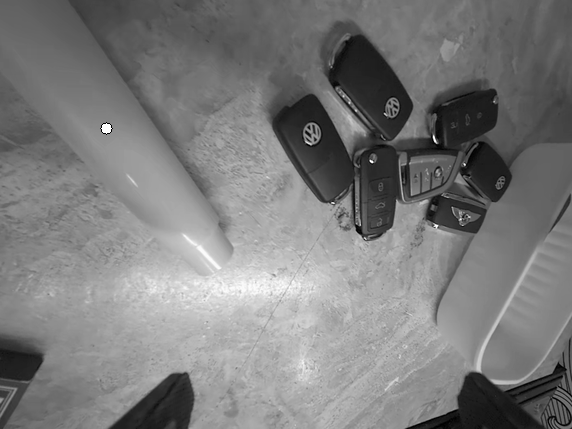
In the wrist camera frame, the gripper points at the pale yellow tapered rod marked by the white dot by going up.
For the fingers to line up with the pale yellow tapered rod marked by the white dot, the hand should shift 89 mm left.
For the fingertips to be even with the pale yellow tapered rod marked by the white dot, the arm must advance 55 mm.
